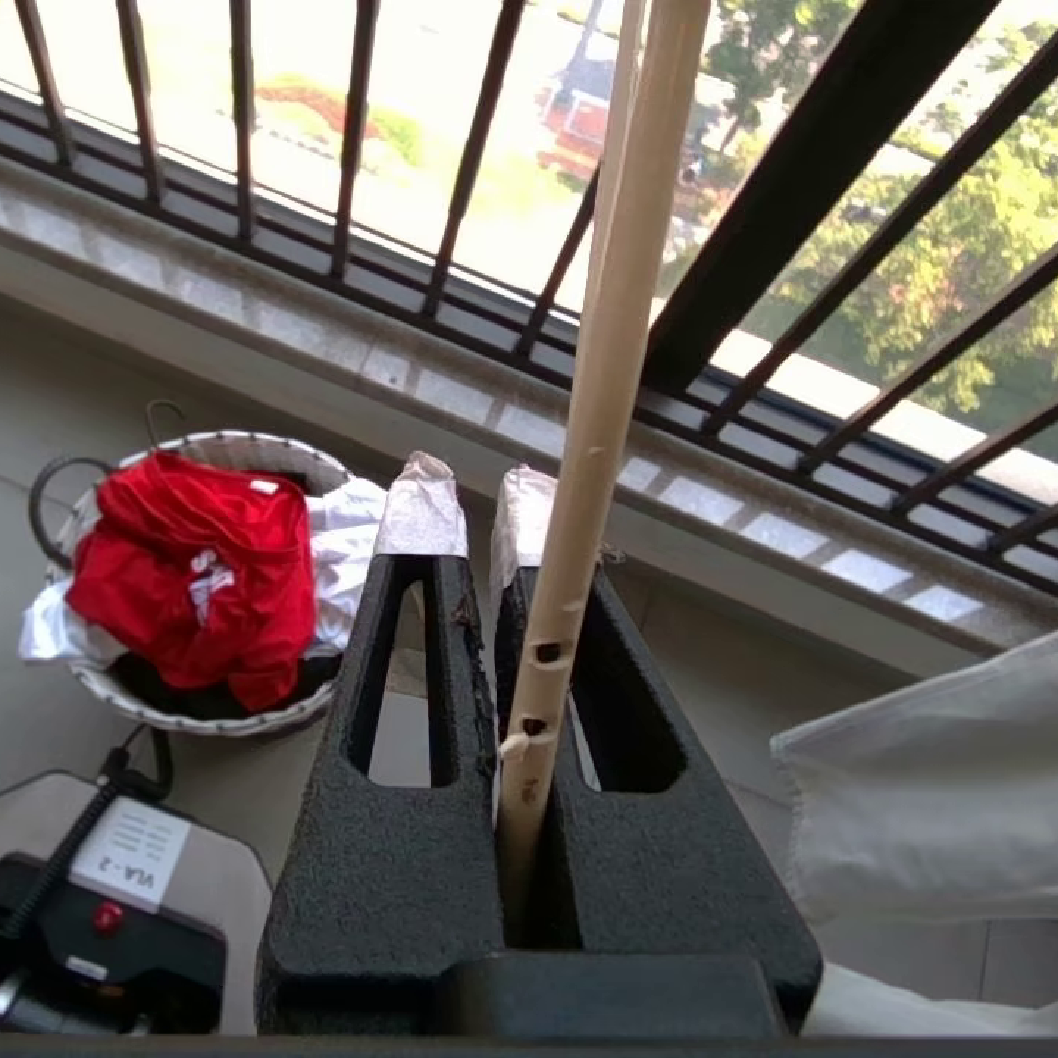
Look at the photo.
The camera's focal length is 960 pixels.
would the red garment at <193, 563> be more than 10 centimeters across
Yep.
Kindly provide the distance between the red garment at <193, 563> and the round white-rimmed laundry basket at <238, 450>. Answer in centimetres.
Roughly 18.7 centimeters.
